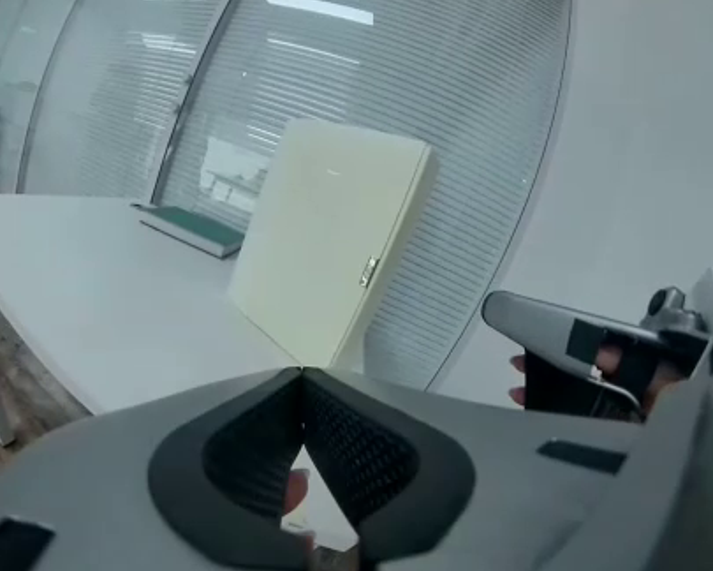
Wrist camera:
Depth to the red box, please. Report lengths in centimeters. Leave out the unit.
Can't see any red box
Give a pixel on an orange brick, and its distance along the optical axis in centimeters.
Not in view
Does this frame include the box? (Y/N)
Y
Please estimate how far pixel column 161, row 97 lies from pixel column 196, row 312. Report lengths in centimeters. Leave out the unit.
79.5
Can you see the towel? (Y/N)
N
